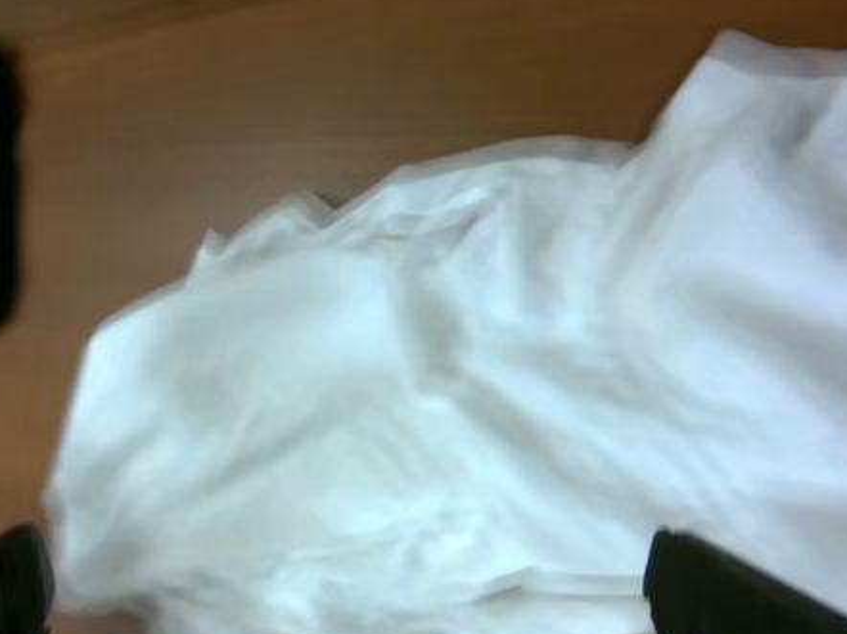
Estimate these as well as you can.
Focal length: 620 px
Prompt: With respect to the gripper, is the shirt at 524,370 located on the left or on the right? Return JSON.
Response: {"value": "right"}

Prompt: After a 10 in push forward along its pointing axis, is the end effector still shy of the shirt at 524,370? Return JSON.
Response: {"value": false}

